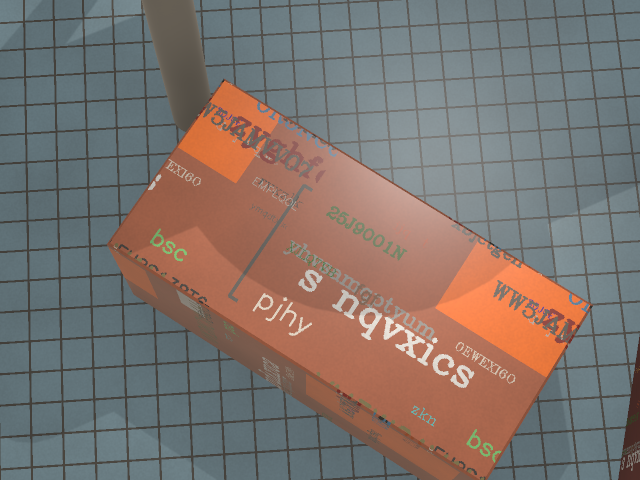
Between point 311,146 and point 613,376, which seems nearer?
point 311,146

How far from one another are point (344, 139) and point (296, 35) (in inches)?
1.73

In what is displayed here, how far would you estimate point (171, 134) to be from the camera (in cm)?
51.9

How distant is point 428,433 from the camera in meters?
0.421

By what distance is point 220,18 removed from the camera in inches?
20.89

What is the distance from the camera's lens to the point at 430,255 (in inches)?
17.10

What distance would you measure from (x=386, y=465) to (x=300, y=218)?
0.336 ft

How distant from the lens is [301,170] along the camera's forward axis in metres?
0.441

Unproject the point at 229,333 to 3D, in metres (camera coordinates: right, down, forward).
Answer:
(-0.028, 0.029, 0.449)

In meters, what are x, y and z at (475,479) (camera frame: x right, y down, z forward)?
(0.045, 0.070, 0.418)

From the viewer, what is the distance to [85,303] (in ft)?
1.650

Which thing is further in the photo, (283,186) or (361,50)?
(361,50)

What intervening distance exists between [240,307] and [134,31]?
0.146 m

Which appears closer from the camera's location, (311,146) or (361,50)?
(311,146)

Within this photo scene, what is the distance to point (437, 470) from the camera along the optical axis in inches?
17.53

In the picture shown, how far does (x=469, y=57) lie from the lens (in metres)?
0.527

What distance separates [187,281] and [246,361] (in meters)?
0.061
